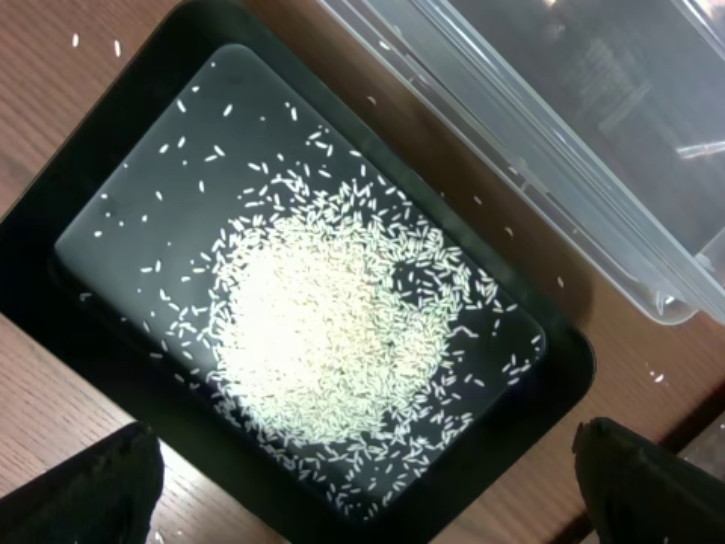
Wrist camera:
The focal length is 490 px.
1. How far forward of the tool tip is the black tray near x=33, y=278, along the tool axis?
161 mm
2. Which side would I find the black tray on relative to my fingers, left or right?
left
